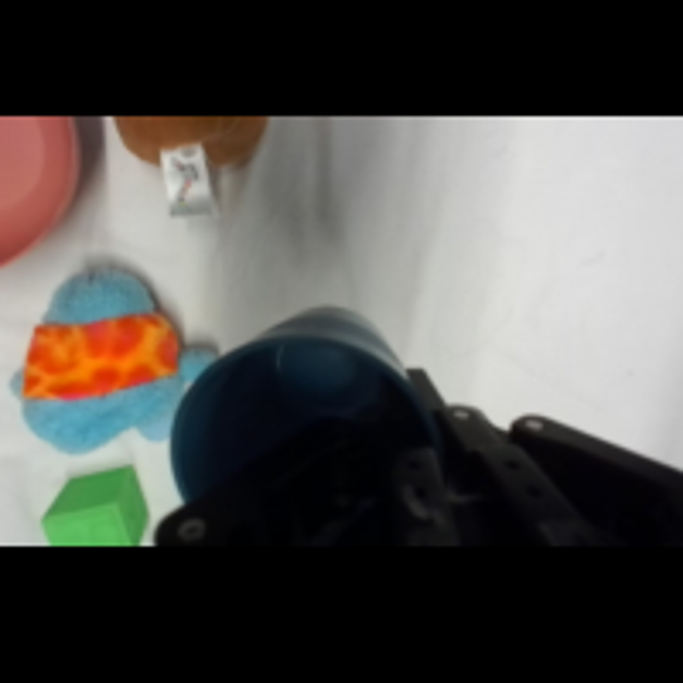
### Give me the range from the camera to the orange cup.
I can't see the orange cup here.

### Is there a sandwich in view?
no

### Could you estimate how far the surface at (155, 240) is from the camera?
around 31.4 centimeters

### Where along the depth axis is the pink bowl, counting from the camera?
around 28.2 centimeters

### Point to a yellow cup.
I don't see any yellow cup in this image.

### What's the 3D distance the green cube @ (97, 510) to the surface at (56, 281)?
around 17.7 centimeters

